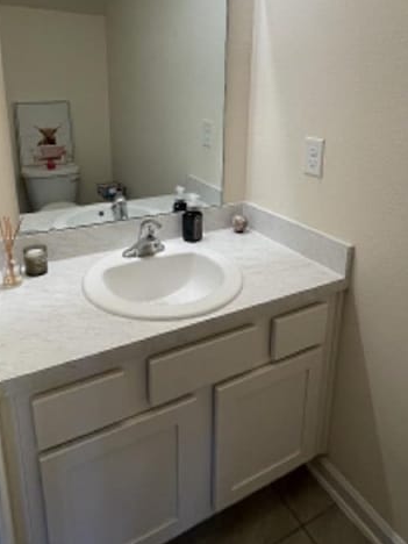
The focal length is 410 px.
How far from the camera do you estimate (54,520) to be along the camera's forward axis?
1025 mm

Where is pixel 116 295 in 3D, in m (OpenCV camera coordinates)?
(-0.24, 0.05, 1.17)

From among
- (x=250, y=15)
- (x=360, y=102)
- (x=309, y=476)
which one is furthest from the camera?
(x=309, y=476)

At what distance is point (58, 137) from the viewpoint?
1.22 metres

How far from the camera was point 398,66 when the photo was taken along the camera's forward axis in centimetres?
92

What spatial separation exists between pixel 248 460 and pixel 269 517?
302 mm

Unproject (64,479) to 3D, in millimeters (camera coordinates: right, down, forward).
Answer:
(-306, 435, 993)

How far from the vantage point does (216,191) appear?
1.50m

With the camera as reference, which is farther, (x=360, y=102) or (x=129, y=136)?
(x=129, y=136)

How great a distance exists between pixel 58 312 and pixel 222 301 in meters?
0.41

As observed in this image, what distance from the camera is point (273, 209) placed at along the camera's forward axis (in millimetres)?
1447

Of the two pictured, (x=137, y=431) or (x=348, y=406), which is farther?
(x=348, y=406)

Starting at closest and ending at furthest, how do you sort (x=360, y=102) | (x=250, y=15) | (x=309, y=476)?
1. (x=360, y=102)
2. (x=250, y=15)
3. (x=309, y=476)

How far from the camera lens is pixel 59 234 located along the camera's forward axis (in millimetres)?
1274

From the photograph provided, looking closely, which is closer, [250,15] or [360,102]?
[360,102]

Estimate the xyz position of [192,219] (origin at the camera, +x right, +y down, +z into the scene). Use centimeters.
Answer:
(-4, -20, 141)

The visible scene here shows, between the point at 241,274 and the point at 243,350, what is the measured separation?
21cm

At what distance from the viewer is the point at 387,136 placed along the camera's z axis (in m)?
1.00

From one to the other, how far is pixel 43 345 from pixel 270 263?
70cm

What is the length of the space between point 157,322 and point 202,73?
2.89 ft

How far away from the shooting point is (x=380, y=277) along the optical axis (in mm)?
1142

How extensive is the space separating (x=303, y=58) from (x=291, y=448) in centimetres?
120

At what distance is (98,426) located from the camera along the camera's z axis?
0.98m
